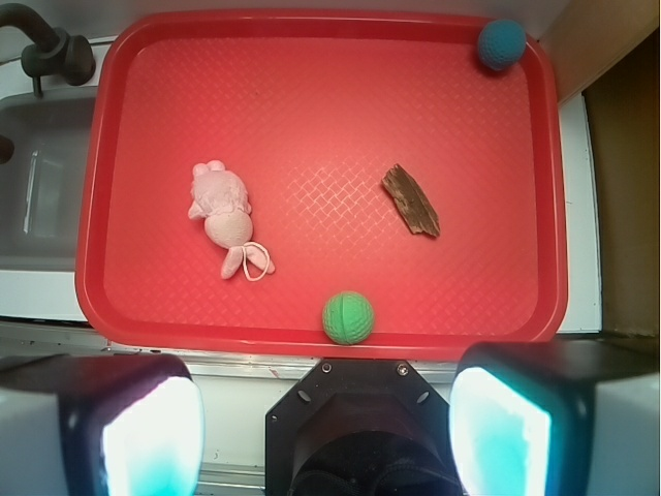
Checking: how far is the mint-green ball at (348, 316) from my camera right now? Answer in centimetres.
27.7 centimetres
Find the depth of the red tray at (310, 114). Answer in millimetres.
328 millimetres
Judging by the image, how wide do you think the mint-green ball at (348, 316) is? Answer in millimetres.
43 millimetres
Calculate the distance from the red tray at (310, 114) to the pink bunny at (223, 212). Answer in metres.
0.129 metres
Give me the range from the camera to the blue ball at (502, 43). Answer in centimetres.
29.8 centimetres
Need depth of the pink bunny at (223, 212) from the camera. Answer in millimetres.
297 millimetres
